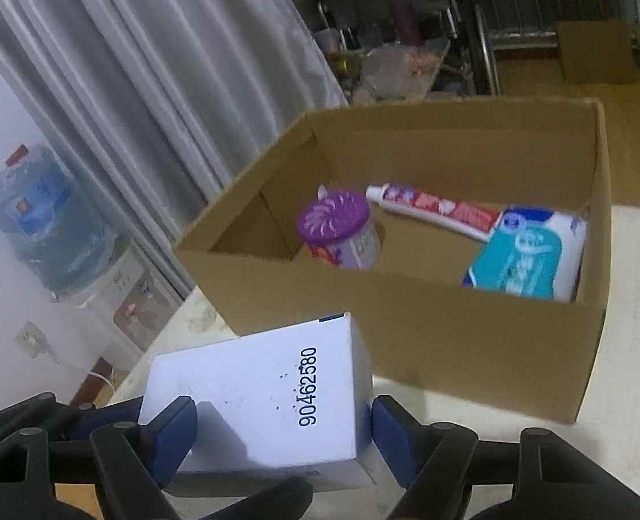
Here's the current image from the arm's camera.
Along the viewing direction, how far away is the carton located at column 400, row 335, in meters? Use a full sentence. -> The carton located at column 400, row 335 sits 0.245 m from the camera.
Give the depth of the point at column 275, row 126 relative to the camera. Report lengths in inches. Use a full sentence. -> Relative to the camera, the point at column 275, row 126 sits at a depth of 28.7 in.
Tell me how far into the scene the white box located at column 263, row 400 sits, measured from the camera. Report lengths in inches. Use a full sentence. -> The camera sees the white box located at column 263, row 400 at a depth of 5.1 in.
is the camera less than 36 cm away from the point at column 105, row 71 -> No.
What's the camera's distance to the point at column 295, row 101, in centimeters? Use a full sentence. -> From the lens, the point at column 295, row 101 is about 74.2 cm away.
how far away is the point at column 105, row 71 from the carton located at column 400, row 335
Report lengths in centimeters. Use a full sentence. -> Measured point to point, the carton located at column 400, row 335 and the point at column 105, row 71 are 67.3 cm apart.
